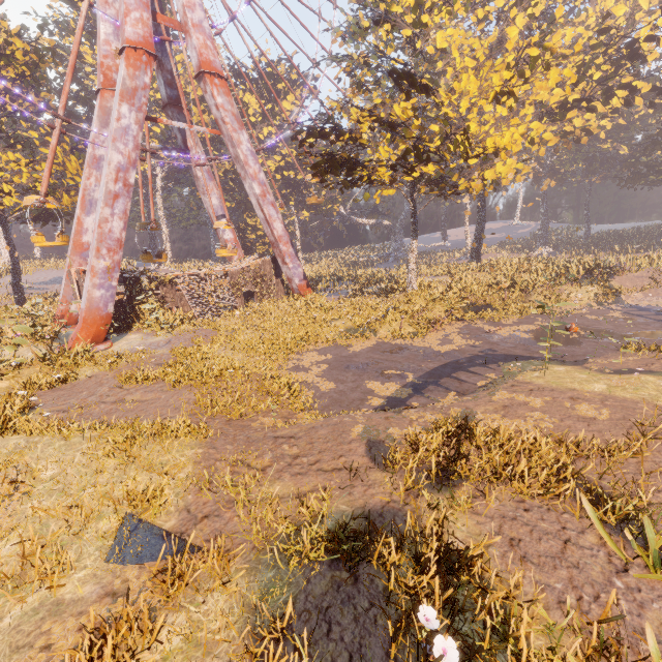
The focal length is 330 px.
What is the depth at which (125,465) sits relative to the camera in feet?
21.4

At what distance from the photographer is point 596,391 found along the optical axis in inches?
357

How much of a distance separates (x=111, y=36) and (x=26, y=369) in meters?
22.1

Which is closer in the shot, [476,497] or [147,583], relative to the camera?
[147,583]

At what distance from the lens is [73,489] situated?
6168 millimetres

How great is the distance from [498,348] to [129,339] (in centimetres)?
1919

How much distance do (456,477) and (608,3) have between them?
201 ft

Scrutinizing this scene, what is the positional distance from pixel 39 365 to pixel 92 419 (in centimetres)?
633

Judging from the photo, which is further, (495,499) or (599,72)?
(599,72)

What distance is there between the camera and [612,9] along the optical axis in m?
24.0

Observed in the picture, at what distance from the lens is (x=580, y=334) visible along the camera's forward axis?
15844 mm

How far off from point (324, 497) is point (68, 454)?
5588mm

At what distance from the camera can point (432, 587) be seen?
418cm

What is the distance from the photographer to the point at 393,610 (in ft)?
12.9

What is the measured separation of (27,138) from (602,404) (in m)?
43.3

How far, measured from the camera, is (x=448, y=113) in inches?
567

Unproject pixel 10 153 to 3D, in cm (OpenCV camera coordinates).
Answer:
(-2117, -1173, 2189)

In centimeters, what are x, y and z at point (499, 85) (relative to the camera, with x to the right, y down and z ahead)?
(745, -1089, 1467)

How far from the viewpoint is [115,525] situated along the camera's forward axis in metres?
5.22

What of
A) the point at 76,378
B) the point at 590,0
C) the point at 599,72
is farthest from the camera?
the point at 590,0

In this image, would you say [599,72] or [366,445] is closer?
[366,445]

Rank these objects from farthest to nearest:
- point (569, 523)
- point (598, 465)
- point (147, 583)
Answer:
point (598, 465), point (569, 523), point (147, 583)

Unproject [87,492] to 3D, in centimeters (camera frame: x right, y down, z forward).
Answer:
(-442, 294, 600)
